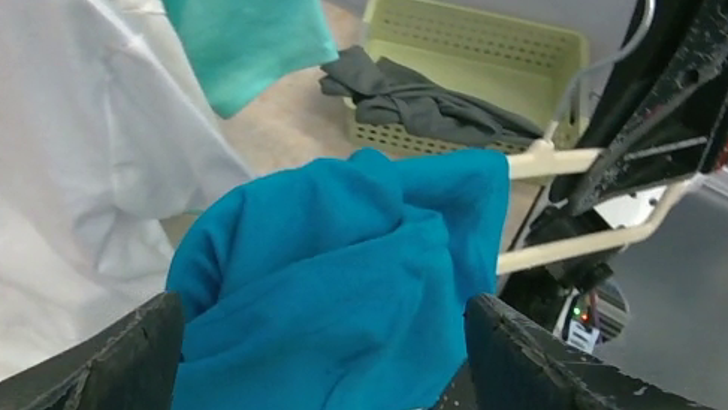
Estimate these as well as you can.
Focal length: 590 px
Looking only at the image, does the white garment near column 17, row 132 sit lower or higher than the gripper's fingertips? The white garment near column 17, row 132 is higher in the image.
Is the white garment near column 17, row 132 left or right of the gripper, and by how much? Something like 21.4cm to the left.
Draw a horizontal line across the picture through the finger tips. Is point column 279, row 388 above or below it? In the picture, point column 279, row 388 is below the finger tips.
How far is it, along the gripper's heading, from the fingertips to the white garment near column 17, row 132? Around 23.0cm forward.
